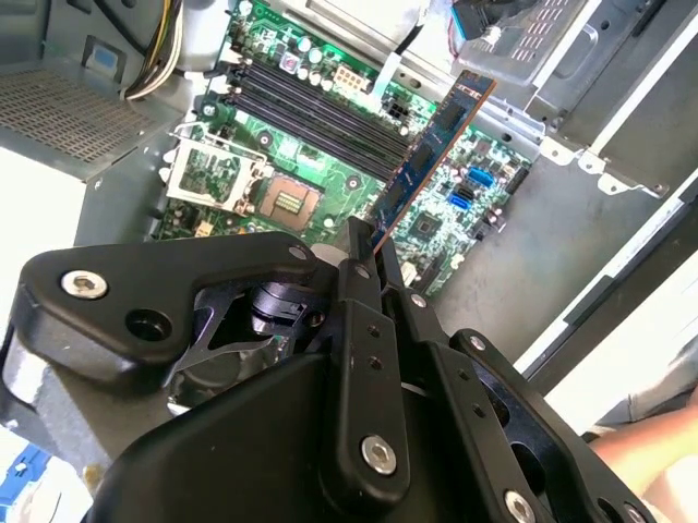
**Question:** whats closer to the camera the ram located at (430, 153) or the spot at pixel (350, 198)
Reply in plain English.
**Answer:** The ram located at (430, 153) is nearer.

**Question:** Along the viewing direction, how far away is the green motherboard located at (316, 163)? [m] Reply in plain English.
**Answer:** Around 0.332 m.

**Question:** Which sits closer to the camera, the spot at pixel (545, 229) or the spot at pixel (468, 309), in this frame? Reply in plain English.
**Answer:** The spot at pixel (545, 229) is closer to the camera.

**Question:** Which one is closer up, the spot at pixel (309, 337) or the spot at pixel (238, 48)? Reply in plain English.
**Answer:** the spot at pixel (309, 337)

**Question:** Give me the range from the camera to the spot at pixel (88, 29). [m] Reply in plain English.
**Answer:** Its depth is about 0.290 m.

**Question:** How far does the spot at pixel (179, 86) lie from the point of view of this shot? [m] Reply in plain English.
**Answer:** Close to 0.309 m.

